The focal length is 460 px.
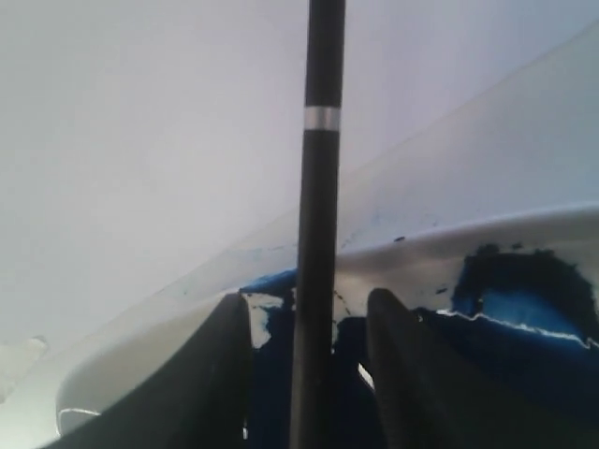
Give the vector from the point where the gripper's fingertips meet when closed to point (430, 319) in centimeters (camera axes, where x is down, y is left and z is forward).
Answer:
(-0.1, -3.6, 1.2)

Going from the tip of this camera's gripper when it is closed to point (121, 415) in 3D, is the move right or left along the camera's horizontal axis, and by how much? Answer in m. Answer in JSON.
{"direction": "left", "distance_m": 0.028}

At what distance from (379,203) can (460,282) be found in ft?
0.11

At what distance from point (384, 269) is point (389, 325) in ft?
0.16

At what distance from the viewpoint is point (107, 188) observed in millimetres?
194

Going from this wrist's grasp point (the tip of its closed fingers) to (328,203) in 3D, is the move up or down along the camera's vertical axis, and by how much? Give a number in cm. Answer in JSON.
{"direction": "up", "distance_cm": 3.4}

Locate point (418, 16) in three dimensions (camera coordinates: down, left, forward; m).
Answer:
(-0.055, -0.035, 0.136)

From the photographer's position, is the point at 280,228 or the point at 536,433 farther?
the point at 280,228

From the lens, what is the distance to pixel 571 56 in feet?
0.40

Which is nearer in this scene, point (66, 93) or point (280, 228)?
point (280, 228)

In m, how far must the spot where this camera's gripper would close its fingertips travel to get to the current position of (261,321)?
0.04

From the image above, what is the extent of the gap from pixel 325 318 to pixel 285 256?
42mm

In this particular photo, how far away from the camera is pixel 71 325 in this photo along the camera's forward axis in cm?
21.3

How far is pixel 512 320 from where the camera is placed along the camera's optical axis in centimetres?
12.2

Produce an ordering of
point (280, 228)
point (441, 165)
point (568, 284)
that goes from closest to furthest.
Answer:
point (568, 284)
point (441, 165)
point (280, 228)

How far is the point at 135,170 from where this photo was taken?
18.6 cm

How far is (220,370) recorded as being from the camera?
3.35 inches

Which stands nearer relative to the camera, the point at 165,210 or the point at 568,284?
the point at 568,284

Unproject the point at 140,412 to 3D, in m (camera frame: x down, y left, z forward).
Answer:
(0.031, 0.024, 0.070)

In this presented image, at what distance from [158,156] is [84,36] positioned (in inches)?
2.35

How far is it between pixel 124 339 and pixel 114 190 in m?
0.06

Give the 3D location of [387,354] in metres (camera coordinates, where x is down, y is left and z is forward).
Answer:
(0.030, -0.018, 0.093)

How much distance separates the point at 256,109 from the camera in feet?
0.53

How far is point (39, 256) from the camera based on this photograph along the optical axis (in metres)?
0.22

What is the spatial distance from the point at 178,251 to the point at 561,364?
132mm

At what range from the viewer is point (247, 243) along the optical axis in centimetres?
16.8

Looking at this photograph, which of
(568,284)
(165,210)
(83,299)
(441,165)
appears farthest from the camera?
(83,299)
